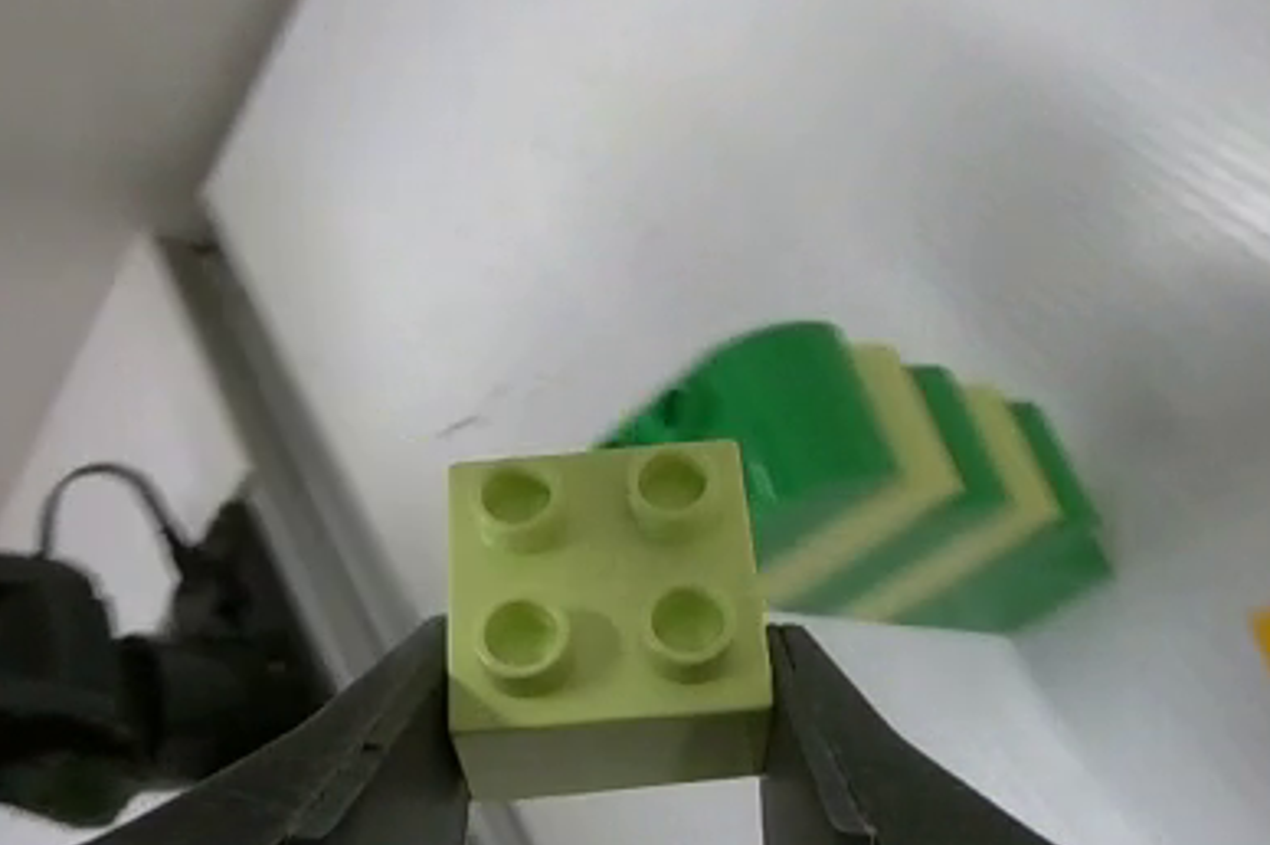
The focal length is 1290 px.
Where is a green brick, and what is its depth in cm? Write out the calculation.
Position in the image: (607, 594)
Opposite edges: (585, 452), (619, 787)
Apparent size = sqrt((619 - 585)**2 + (787 - 452)**2) = 337 px
True size ~ 3.6 cm
Depth = focal length * true size / apparent size = 1290 * 3.6 / 337 = 13.8 cm
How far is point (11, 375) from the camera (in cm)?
70.6
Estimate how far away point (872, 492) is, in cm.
21.5
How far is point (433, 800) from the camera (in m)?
0.119
